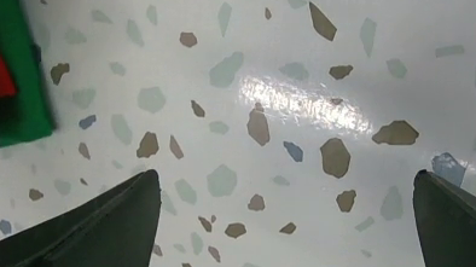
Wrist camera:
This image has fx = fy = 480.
The off-center distance of the green-edged dark fabric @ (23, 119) from the gripper centerline is 0.162 m left.
The green-edged dark fabric lies ahead of the gripper tips, along the gripper axis, by 0.107 m.
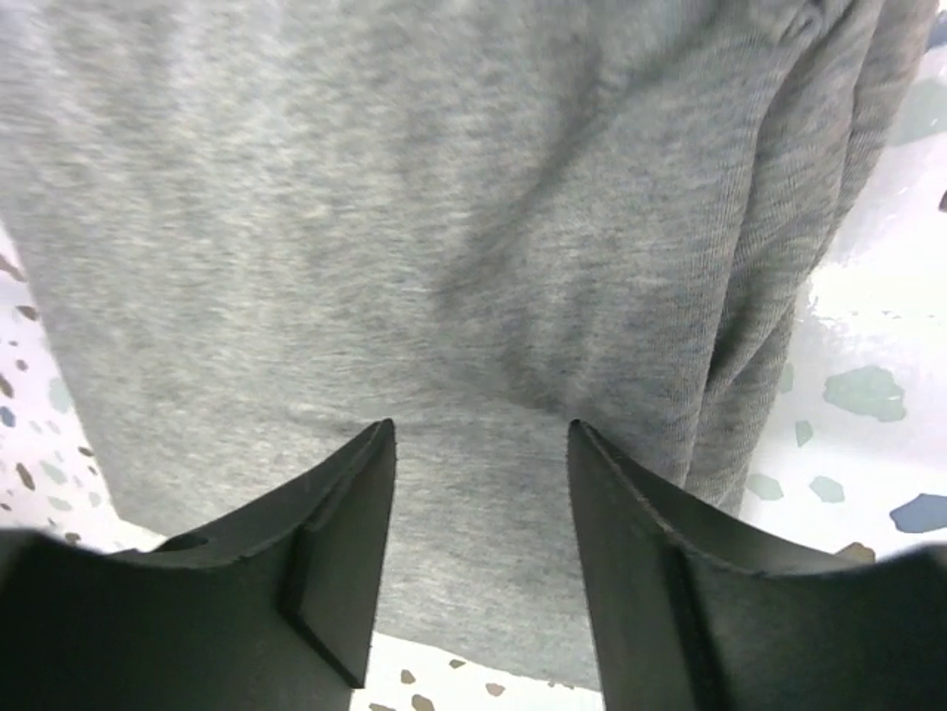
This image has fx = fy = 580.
The off-center distance of the grey cloth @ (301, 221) from the gripper centerline is 0.044 m left.
The grey cloth lies ahead of the gripper tips, along the gripper axis, by 0.037 m.
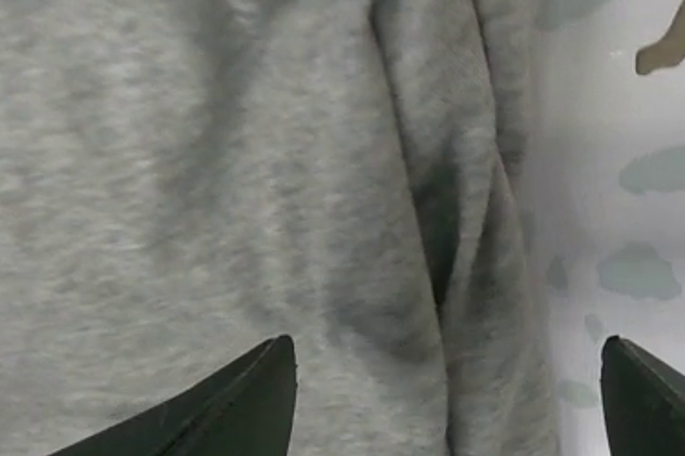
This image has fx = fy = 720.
The off-center distance of the grey cloth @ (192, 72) from the gripper centerline is 0.049 m left.
The grey cloth lies ahead of the gripper tips, along the gripper axis, by 0.037 m.
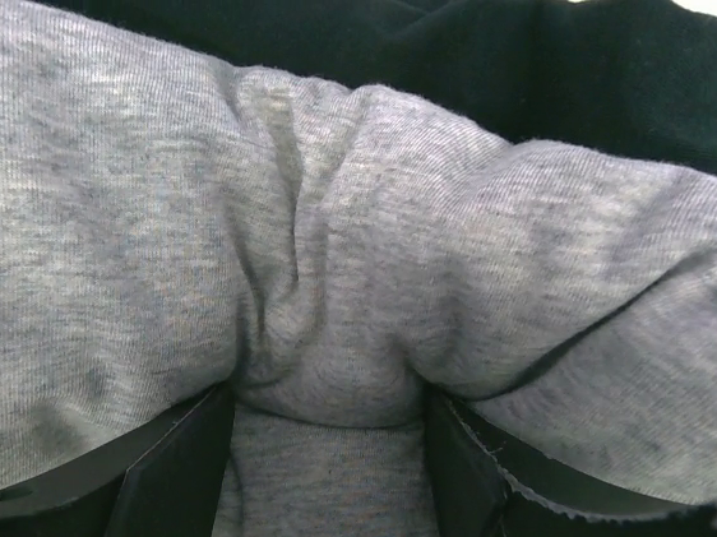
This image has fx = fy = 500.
The off-center distance of the grey cloth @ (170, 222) from the gripper centerline is 0.031 m left.
